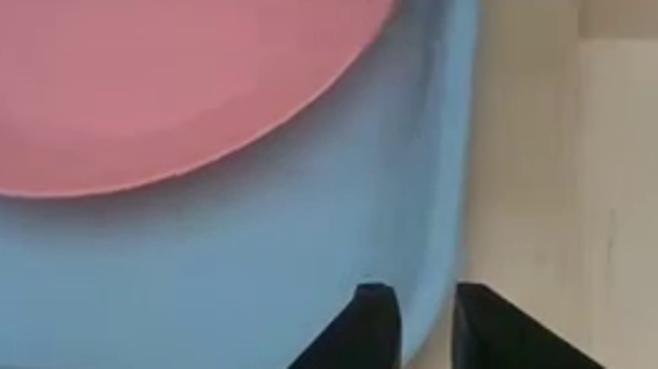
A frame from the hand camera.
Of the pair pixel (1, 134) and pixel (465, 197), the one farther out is pixel (1, 134).
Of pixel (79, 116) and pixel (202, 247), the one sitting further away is pixel (79, 116).
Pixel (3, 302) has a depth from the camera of 310 mm.
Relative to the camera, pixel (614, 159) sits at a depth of 297 mm.
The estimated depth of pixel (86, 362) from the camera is 287 mm.
